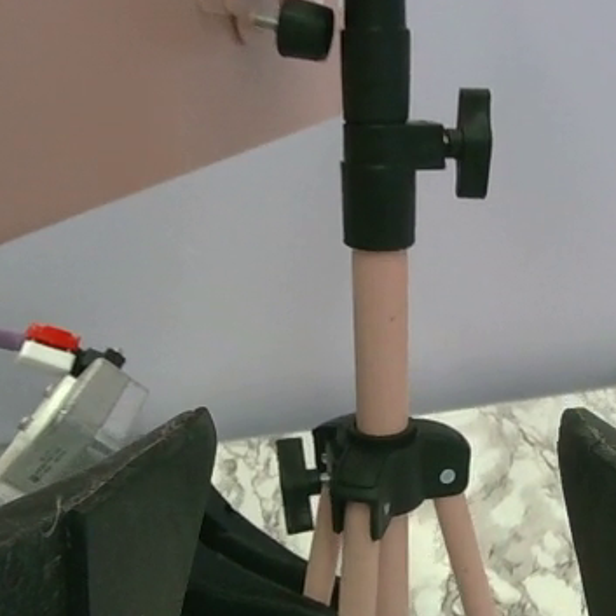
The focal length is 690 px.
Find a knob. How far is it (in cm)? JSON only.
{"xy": [472, 136], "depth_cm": 20.2}
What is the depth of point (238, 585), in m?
0.290
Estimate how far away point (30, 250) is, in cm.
65.9
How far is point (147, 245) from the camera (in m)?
0.673
